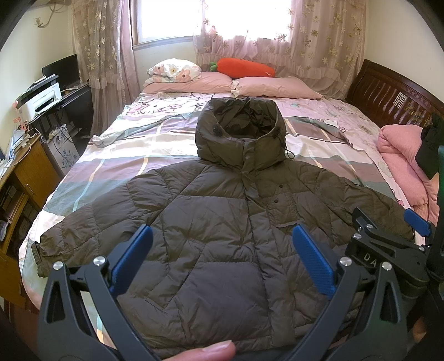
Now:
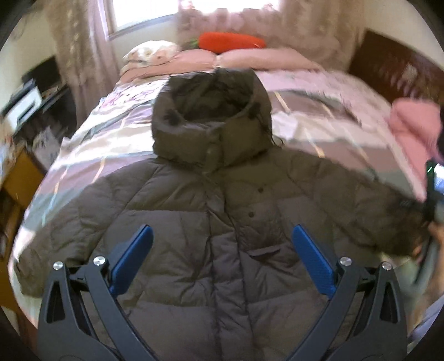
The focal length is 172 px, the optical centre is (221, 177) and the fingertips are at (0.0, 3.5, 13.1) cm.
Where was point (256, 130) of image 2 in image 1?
[277, 146]
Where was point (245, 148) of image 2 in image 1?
[270, 158]
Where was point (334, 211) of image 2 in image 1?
[330, 202]
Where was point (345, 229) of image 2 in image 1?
[338, 214]
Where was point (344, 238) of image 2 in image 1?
[338, 219]
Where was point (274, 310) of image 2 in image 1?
[298, 261]
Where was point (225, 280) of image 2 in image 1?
[264, 241]
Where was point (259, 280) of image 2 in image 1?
[285, 242]
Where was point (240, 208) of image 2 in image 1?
[268, 197]
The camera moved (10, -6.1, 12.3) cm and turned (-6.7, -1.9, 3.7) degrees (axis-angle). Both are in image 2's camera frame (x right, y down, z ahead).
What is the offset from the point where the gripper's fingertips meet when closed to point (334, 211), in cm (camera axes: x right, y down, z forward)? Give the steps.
Match in image 1: (330, 202)
Lens distortion: too large to triangulate
Depth ≈ 26.5 cm
Right of the camera ≈ 21.1 cm
Down from the camera ≈ 6.4 cm
From the fingertips = (right, down, depth) - fingertips = (21.1, 6.4, 26.5) - (0.0, 3.5, 13.1) = (21.1, 2.9, 13.4) cm
If I closed now, would that point be between the fingertips? no
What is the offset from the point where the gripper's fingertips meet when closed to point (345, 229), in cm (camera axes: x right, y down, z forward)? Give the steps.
Match in image 1: (338, 214)
Lens distortion: too large to triangulate
Depth ≈ 24.0 cm
Right of the camera ≈ 22.3 cm
Down from the camera ≈ 9.5 cm
From the fingertips = (right, down, depth) - fingertips = (22.3, 9.5, 24.0) - (0.0, 3.5, 13.1) = (22.3, 6.0, 10.9) cm
If I closed now, would that point be between the fingertips? no
